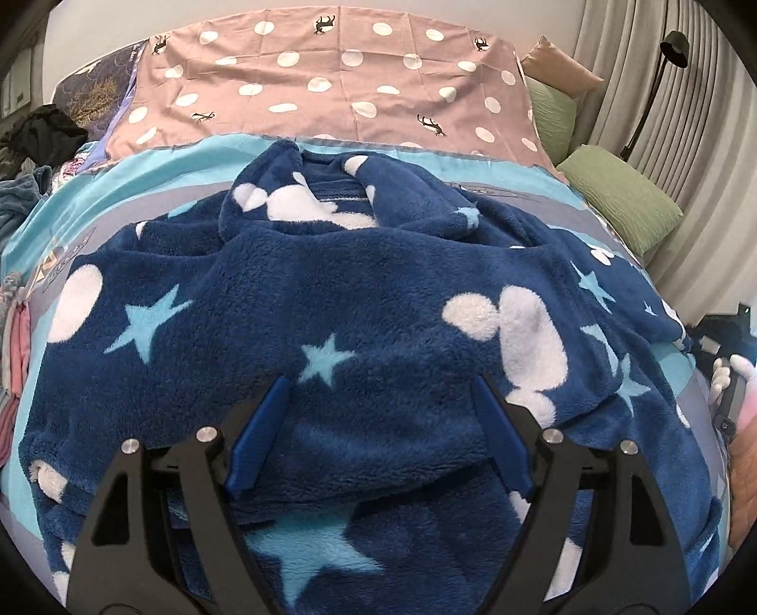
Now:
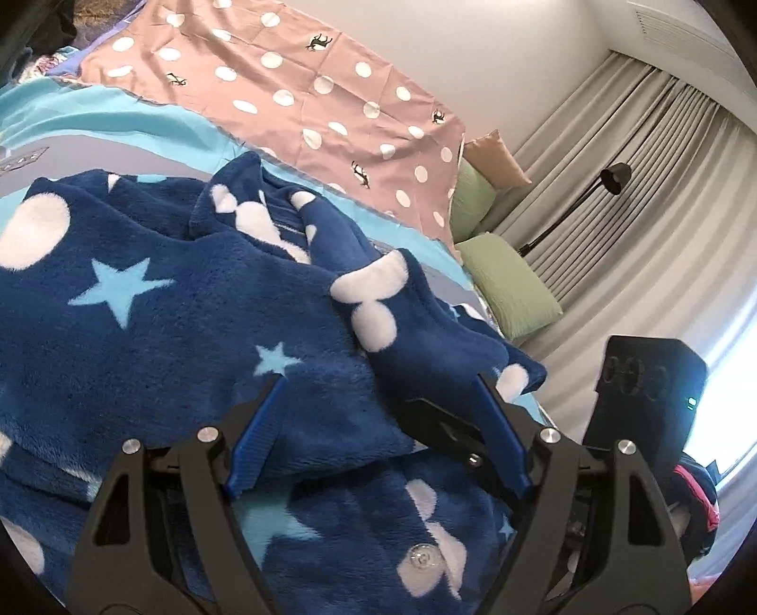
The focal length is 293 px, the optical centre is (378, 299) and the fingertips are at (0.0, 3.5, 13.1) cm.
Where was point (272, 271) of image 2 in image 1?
[310, 253]
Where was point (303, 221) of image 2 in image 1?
[362, 185]
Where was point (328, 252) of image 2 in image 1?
[391, 207]
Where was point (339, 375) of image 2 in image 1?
[401, 364]
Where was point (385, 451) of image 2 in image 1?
[467, 453]
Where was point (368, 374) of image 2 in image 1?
[446, 350]
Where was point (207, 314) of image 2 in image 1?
[232, 326]
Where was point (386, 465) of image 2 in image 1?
[482, 470]
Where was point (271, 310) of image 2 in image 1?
[315, 298]
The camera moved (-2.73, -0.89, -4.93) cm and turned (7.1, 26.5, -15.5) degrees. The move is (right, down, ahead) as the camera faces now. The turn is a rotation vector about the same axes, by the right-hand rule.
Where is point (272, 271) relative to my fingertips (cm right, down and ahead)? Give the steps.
Same point in image 1: (310, 253)
Lens distortion: small
Corrected for the turn = (310, 253) rotated by (-7.1, -26.5, 15.5) degrees = (156, 242)
Disparity in x = 156 - 272 = -116 px
Pixels from centre = 156 - 378 = -222 px
Depth = (focal length × move right - pixels from centre × move ahead) / disparity = (293 × (-2.73) - (-222) × (-4.93)) / (-116) = (-799.89 - 1094.46) / (-116) = -1894.35 / (-116) = 16.3 cm
Right of the camera ≈ -6.2 cm
Down from the camera ≈ -1.6 cm
From the fingertips = (right, down, depth) - fingertips = (-6.2, -1.6, 16.3) - (0.0, 3.5, 13.1) = (-6.2, -5.1, 3.2) cm
Between the fingers? no
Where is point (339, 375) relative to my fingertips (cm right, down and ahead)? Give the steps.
Same point in image 1: (401, 364)
Lens distortion: small
Corrected for the turn = (401, 364) rotated by (-7.1, -26.5, 15.5) degrees = (232, 396)
Disparity in x = 232 - 339 = -107 px
Pixels from centre = 232 - 378 = -146 px
Depth = (focal length × move right - pixels from centre × move ahead) / disparity = (293 × (-2.73) - (-146) × (-4.93)) / (-107) = (-799.89 - 719.78) / (-107) = -1519.67 / (-107) = 14.2 cm
Right of the camera ≈ -2.0 cm
Down from the camera ≈ 3.8 cm
From the fingertips = (right, down, depth) - fingertips = (-2.0, 3.8, 14.2) - (0.0, 3.5, 13.1) = (-2.0, 0.3, 1.1) cm
Between the fingers? maybe
